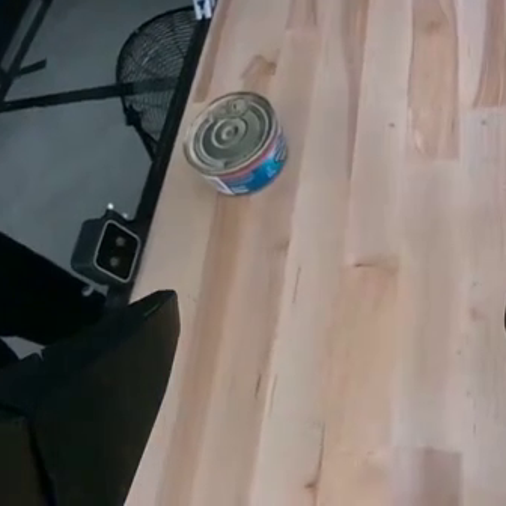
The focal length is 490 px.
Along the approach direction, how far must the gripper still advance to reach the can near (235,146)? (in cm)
31.5 centimetres

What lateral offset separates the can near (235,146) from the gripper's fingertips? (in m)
left by 0.071 metres

